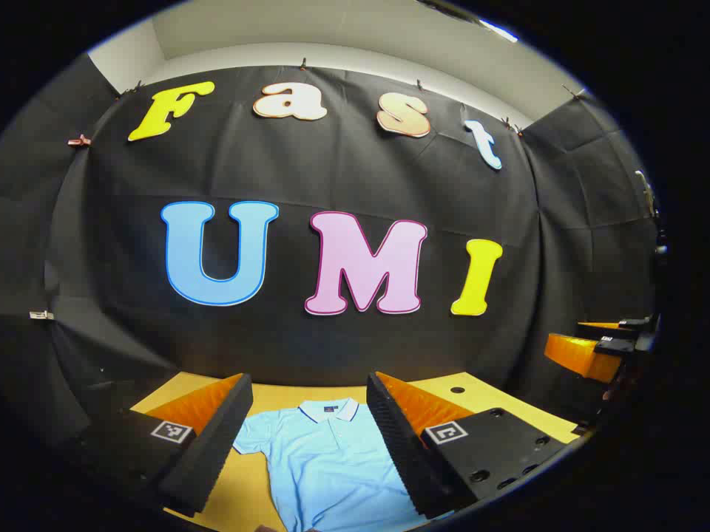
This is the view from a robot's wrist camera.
Of the table at <467, 395> and the point at <208, 158>, which has the smaller depth?
point at <208, 158>

how far away is the point at <197, 116> from the point at <410, 286>
In inches, please. Just the number.
36.0

